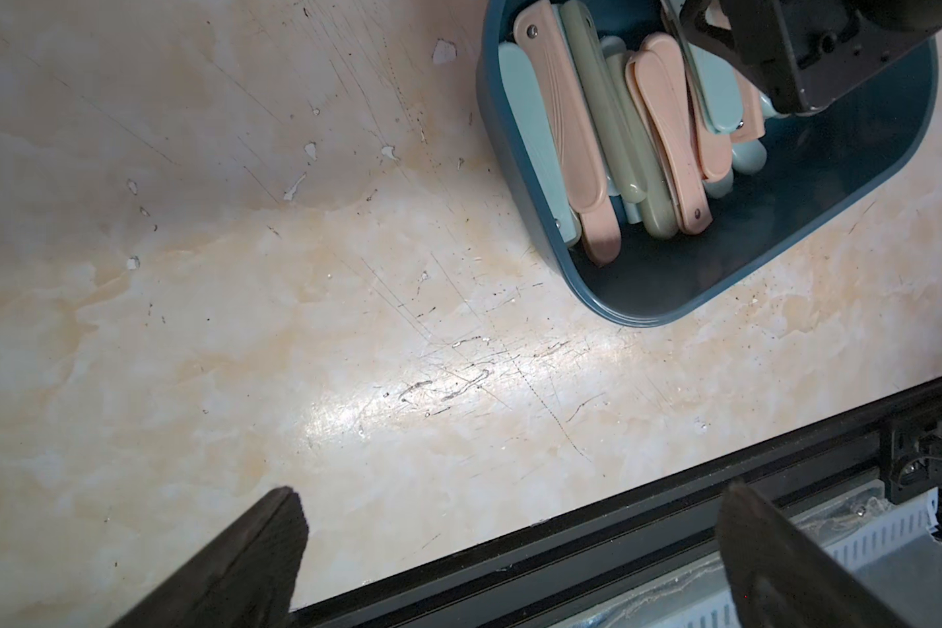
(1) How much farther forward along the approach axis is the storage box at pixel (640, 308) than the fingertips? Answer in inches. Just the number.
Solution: 4.4
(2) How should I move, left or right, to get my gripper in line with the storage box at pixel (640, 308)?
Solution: right
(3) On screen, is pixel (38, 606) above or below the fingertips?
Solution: below
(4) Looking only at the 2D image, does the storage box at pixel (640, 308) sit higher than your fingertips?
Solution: yes
